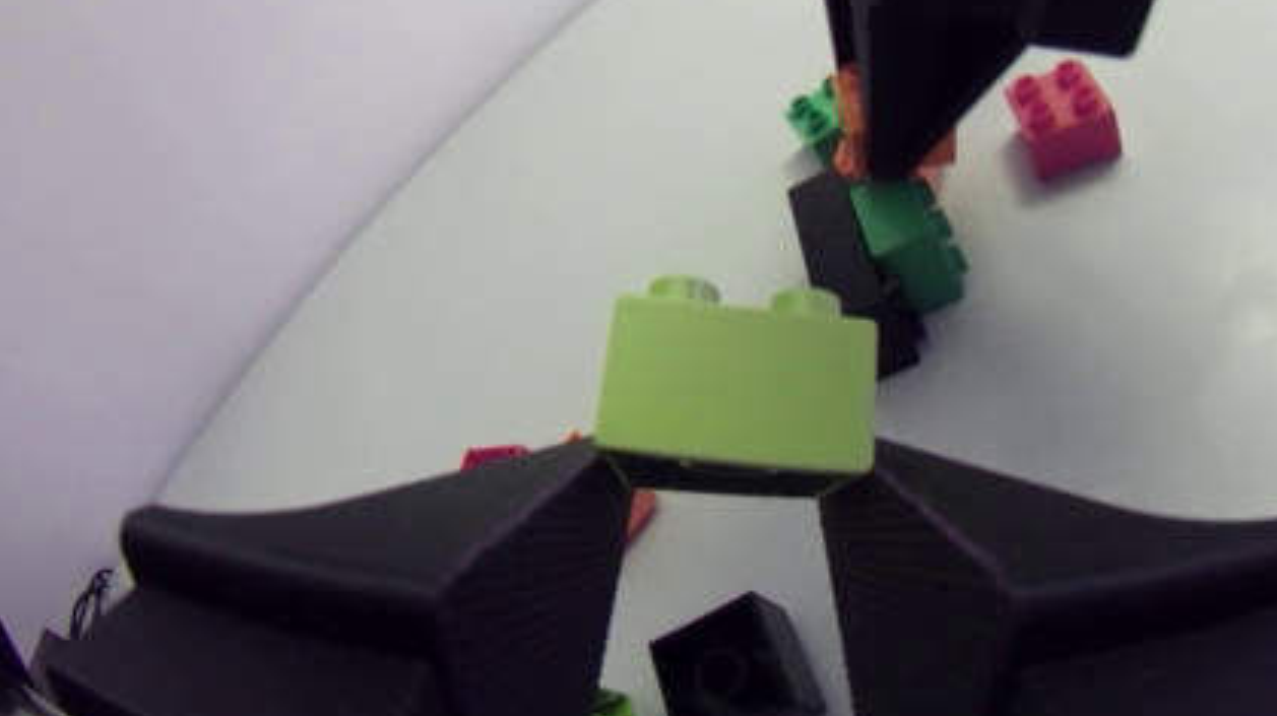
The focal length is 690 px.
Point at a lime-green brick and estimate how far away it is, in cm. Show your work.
Position in the image: (739, 385)
Endpoints: (607, 362), (874, 388)
Apparent span = √((874 - 607)² + (388 - 362)²) = 268 px
Physical span ≈ 3.3 cm
Distance = focal length × physical span / apparent span = 690 × 3.3 / 268 = 8.5 cm
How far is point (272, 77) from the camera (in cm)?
50.5
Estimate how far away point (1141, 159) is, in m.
0.194
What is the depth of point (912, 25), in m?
0.155
